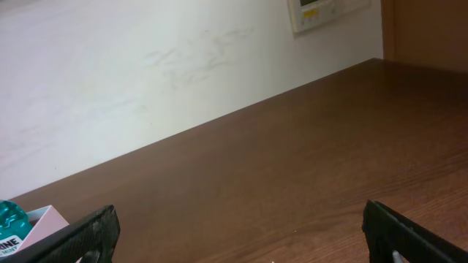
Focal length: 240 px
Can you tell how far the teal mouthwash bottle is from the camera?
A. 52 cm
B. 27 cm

B

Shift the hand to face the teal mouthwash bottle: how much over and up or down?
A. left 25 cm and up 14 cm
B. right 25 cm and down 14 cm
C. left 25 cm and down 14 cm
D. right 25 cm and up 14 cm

C

